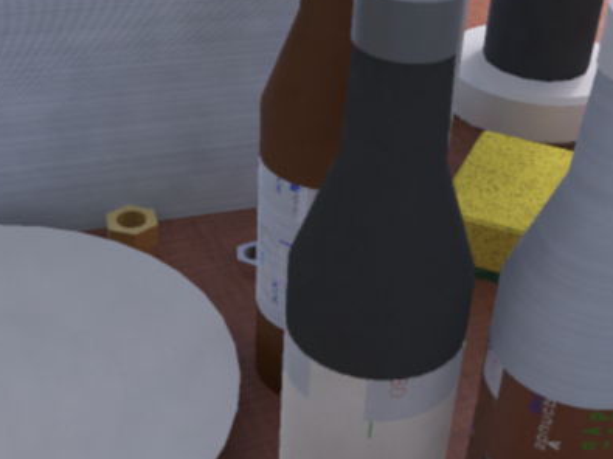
what's the real distance the nut @ <134, 227> to the spot at <174, 73>
Give it in centimetres.
9.1 cm
What's the distance from my viewpoint to the nut @ <134, 227> in centimetres?
57.6 cm
how far away is the bottle @ <585, 332> from the camera in this shot
Give it in centimetres.
29.5 cm
Depth check: which is nearer the camera, the spot at <379, 76> or the spot at <159, 92>?
the spot at <379, 76>
What's the range from the camera to the spot at <363, 327> in centimetres?
30.5 cm
How do the spot at <547, 354> and the spot at <174, 73> compare, which is closer to the camera?
the spot at <547, 354>
